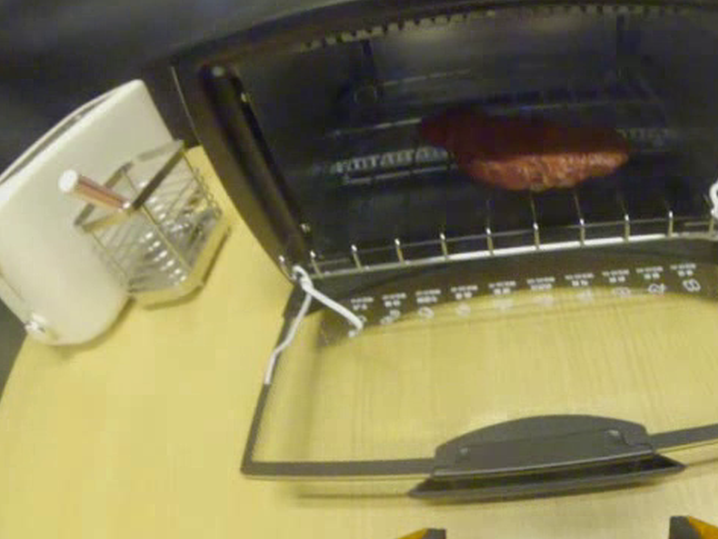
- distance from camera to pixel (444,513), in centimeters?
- It's 19.4 cm away.
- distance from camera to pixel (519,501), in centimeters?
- It's 18.5 cm away.
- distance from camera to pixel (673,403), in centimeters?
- It's 18.8 cm away.
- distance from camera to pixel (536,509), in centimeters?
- It's 17.9 cm away.
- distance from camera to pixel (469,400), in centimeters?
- It's 23.4 cm away.
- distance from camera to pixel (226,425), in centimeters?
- It's 27.8 cm away.
